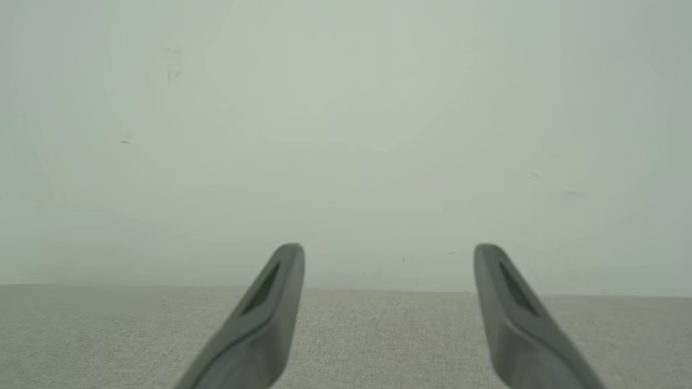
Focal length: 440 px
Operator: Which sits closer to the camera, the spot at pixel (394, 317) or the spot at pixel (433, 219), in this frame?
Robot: spot at pixel (394, 317)
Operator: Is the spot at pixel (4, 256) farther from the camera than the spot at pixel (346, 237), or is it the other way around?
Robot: spot at pixel (4, 256)
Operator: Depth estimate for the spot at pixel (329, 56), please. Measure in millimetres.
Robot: 577
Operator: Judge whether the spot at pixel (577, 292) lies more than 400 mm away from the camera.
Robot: Yes.
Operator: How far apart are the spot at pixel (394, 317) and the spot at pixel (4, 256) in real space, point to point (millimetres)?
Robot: 767
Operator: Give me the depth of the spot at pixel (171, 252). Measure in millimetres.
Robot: 719
